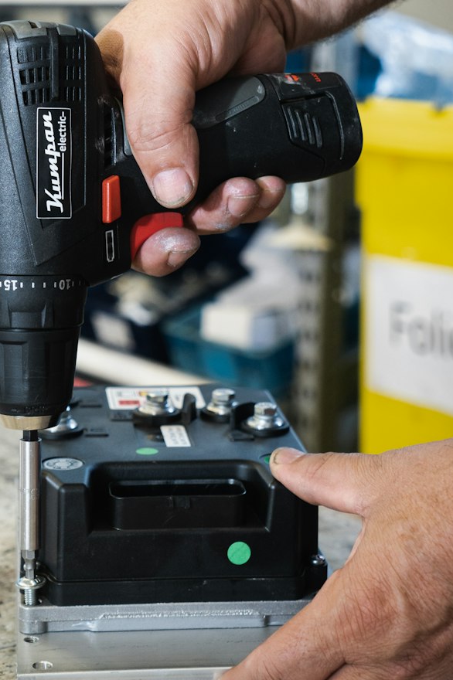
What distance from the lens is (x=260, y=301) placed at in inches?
76.6

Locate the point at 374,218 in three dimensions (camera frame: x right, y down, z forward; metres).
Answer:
(0.26, -0.21, 1.71)

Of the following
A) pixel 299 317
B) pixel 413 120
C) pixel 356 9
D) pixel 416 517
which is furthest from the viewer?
pixel 299 317

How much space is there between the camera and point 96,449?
695mm

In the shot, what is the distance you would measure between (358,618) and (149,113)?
37cm

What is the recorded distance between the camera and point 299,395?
1944 mm

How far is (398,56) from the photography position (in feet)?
5.59

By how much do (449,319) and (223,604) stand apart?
1.04m

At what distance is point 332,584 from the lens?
586mm

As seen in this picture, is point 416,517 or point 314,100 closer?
point 416,517

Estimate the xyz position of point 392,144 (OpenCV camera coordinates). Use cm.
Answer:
(27, -32, 161)

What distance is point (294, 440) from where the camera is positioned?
73 cm

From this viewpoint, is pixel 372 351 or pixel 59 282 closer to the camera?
pixel 59 282

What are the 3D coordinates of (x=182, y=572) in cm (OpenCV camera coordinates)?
(-3, 15, 66)

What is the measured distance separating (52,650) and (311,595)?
175mm

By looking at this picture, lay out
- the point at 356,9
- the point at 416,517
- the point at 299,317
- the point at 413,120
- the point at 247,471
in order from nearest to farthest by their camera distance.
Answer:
the point at 416,517, the point at 247,471, the point at 356,9, the point at 413,120, the point at 299,317

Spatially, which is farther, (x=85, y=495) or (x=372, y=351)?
(x=372, y=351)

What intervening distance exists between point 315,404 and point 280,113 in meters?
1.21

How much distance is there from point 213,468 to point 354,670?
0.54 ft

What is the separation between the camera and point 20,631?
2.10ft

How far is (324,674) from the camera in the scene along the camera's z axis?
59 cm

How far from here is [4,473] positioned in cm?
102

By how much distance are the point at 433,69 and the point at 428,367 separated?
511 mm
